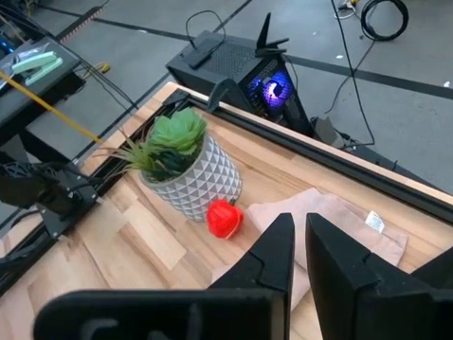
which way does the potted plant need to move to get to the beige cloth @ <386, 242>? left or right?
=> Right
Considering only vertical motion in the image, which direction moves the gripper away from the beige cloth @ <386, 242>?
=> Up
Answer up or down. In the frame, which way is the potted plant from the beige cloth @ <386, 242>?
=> Up
